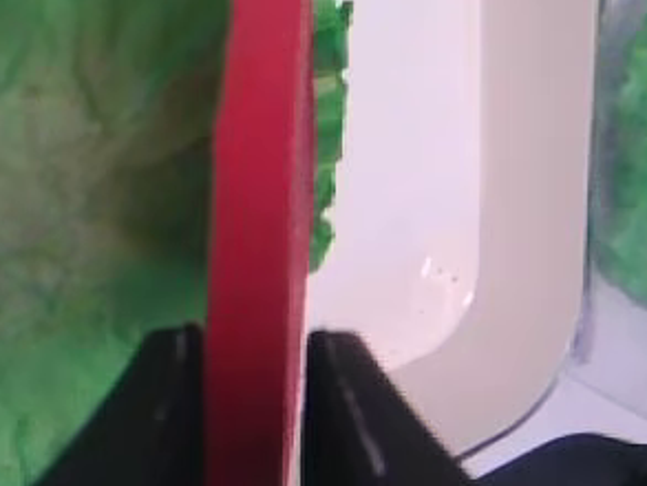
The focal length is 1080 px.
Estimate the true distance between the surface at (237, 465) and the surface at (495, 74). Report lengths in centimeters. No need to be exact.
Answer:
16cm.
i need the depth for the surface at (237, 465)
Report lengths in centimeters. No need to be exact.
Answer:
11cm.
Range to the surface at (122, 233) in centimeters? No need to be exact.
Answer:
17cm.
